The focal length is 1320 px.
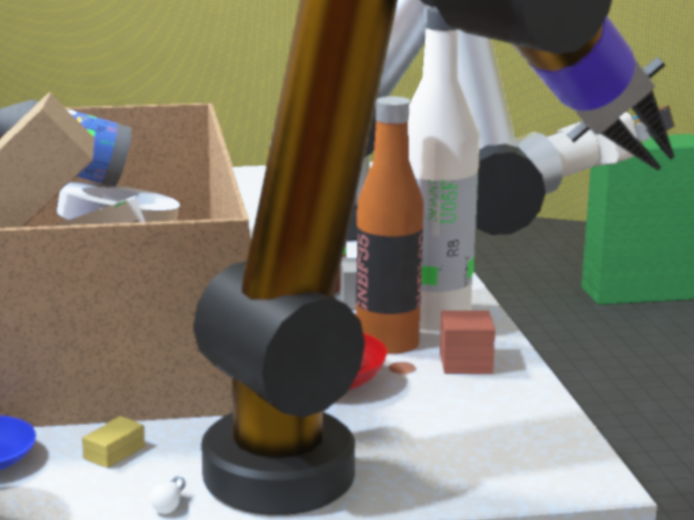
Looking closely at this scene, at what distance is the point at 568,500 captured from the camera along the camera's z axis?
38.42 inches

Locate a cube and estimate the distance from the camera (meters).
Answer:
(467, 342), 1.164 meters

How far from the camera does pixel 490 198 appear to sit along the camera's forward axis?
1.401 metres

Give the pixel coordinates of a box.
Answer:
[15,173]

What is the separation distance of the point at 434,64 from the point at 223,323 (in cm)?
38.5

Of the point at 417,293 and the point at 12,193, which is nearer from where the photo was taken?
the point at 12,193

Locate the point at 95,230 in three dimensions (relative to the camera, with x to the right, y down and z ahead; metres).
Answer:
(-0.195, -0.023, 1.018)

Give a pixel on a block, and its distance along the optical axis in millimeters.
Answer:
[113, 441], 1004 millimeters

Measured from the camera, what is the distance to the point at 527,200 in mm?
1408

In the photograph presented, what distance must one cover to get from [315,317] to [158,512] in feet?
0.606

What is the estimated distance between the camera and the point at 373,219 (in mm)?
1172

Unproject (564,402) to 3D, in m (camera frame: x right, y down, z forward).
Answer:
(0.183, 0.120, 1.127)

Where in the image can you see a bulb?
(168, 494)

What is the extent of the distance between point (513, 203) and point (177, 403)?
1.601 ft

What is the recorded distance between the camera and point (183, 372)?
1.071 metres

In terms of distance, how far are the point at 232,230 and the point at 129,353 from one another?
0.429 ft

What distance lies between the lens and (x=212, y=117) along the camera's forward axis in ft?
4.415

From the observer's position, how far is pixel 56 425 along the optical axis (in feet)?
3.504

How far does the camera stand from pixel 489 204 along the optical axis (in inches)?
55.27
